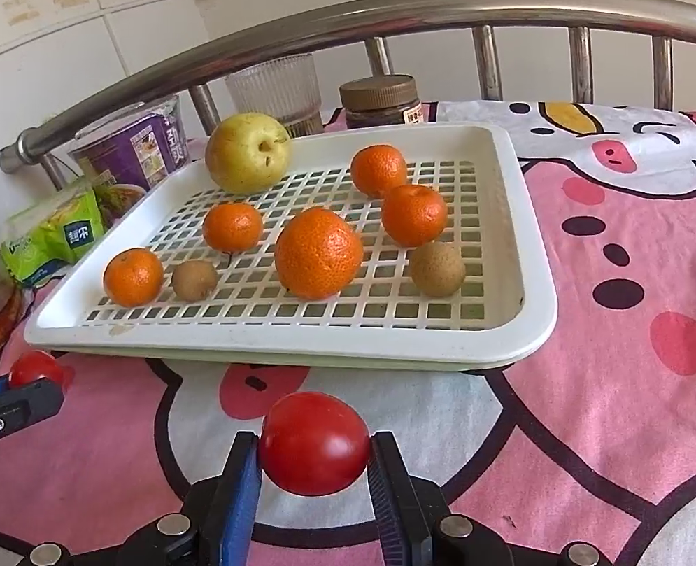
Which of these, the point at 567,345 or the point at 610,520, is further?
the point at 567,345

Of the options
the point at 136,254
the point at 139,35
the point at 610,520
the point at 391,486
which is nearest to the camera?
the point at 391,486

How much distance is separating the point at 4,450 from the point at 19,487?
0.042m

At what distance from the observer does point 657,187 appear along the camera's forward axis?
0.271 m

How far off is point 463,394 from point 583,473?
0.062m

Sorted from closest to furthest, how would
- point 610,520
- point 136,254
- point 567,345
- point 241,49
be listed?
point 610,520 → point 567,345 → point 136,254 → point 241,49

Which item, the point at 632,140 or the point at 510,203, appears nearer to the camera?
the point at 510,203

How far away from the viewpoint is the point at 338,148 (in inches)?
14.12

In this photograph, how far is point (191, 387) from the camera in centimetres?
20.9

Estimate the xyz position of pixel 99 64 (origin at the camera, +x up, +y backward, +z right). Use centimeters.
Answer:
(66.4, -98.1, -69.1)

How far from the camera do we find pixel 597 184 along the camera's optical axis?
0.287 m

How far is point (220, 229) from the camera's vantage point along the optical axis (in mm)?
262

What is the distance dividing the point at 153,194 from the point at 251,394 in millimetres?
255

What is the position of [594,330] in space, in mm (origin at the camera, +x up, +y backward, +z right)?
(-19, -183, 120)

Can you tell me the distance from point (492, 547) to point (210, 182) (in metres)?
0.400

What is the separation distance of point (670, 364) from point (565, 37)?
1.514 m

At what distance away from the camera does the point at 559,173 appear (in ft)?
1.000

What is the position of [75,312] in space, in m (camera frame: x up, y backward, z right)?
(-0.017, -0.267, -0.197)

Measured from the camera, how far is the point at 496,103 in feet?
1.485

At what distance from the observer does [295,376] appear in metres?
0.201

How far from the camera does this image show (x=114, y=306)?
0.884 feet

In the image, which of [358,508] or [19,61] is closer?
[358,508]

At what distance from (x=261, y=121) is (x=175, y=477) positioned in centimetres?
26.7
